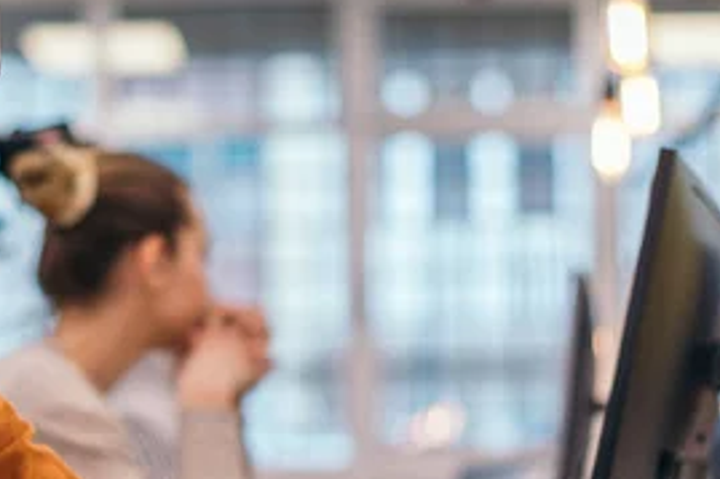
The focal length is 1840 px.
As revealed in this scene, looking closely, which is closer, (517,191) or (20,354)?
(20,354)

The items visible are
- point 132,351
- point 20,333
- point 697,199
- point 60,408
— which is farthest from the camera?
point 20,333

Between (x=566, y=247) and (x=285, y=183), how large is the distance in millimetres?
1260

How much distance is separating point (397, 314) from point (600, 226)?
0.96 meters

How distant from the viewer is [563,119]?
318 inches

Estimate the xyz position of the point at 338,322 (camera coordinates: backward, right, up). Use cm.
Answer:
(-808, -9, -36)

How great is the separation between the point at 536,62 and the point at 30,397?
578 centimetres

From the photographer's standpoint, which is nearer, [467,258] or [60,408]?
[60,408]

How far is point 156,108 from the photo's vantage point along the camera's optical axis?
8.05 meters

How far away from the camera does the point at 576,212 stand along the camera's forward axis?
8.11m

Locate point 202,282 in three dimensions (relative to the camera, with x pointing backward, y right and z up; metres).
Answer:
(-3.15, -0.27, -0.07)

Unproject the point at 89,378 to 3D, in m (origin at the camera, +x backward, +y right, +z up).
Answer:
(-2.98, -0.44, -0.23)

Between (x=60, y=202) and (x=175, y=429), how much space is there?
566 mm

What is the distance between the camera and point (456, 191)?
8.10m

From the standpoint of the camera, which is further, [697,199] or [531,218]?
[531,218]

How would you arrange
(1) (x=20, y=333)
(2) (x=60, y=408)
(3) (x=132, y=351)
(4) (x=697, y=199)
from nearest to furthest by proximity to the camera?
(4) (x=697, y=199) → (2) (x=60, y=408) → (3) (x=132, y=351) → (1) (x=20, y=333)

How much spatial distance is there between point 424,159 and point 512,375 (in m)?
1.02

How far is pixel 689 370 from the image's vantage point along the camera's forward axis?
5.64 feet

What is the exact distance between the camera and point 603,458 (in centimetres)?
153

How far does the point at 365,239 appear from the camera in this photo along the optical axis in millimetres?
8064

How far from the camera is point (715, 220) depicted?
1865 mm

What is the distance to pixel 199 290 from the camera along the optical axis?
3.15 metres

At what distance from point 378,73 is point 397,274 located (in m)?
0.90
